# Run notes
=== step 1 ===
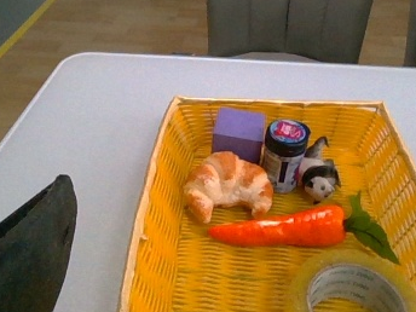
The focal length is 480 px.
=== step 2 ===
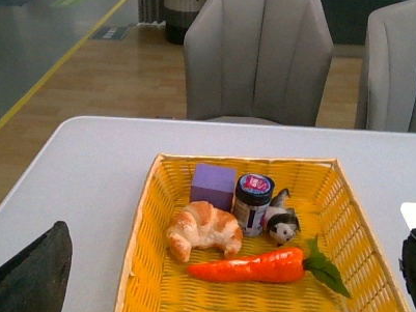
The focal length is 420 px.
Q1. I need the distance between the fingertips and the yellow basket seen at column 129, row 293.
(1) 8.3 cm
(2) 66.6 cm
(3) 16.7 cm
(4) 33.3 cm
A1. 4

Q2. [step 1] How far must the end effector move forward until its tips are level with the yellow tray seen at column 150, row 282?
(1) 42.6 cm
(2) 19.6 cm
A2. 2

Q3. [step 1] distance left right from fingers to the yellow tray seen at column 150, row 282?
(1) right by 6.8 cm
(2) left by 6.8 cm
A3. 2

